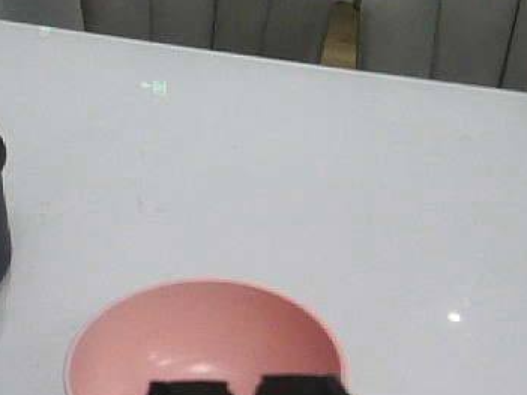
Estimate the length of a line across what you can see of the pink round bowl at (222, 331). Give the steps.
Physical size ≈ 13.4 cm
Opposite edges: (67, 388), (324, 327)
Size in the image = √((324 - 67)² + (388 - 327)²) = 264 px
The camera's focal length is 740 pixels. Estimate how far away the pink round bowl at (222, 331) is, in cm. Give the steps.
Distance = focal length · physical size / size in the image = 740 · 13.4 / 264 = 37.6 cm
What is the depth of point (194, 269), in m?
0.53
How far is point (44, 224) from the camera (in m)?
0.57
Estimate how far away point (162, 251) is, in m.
0.54
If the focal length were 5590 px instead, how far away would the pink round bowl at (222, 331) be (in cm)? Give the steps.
Distance = focal length · physical size / size in the image = 5590 · 13.4 / 264 = 283.7 cm
